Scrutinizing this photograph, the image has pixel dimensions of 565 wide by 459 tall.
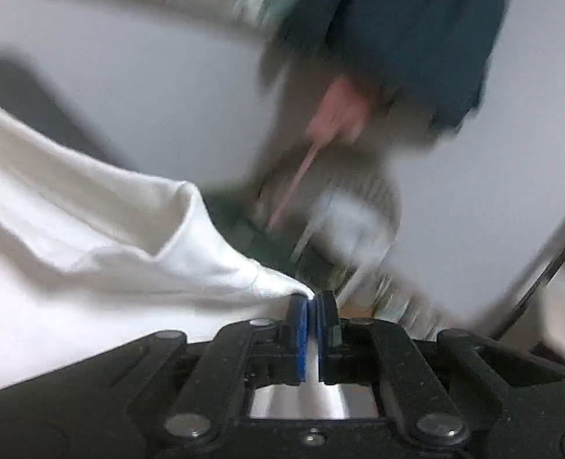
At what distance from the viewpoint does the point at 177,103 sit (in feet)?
3.369

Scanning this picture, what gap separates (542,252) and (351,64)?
0.898 meters

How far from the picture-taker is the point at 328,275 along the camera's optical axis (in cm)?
121.0

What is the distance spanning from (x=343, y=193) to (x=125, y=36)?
83.7 cm

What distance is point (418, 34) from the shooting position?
96.1 centimetres

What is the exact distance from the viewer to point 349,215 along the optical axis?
1226mm

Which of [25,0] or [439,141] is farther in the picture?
[439,141]

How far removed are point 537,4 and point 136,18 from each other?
1.190 metres

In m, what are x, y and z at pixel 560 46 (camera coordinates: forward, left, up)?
(1.065, -0.882, 0.576)

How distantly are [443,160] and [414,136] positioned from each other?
0.127 metres

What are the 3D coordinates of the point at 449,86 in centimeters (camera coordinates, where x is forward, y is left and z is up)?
(103.7, -44.3, 38.0)

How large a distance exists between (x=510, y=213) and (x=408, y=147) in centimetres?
41.9

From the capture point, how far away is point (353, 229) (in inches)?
45.94

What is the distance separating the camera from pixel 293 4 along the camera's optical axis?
1.045m

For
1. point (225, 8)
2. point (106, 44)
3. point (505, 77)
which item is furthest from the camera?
point (505, 77)

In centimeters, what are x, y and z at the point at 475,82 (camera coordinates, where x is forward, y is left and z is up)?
(106.1, -53.7, 40.7)

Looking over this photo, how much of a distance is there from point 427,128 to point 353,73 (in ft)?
1.280

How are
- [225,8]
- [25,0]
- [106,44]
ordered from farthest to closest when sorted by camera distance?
[225,8], [106,44], [25,0]

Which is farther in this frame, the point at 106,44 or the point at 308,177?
the point at 308,177

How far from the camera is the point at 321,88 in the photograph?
1138mm

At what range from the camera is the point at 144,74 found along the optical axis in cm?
87.1

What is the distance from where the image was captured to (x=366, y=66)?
103.7 centimetres

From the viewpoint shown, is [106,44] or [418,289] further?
[418,289]
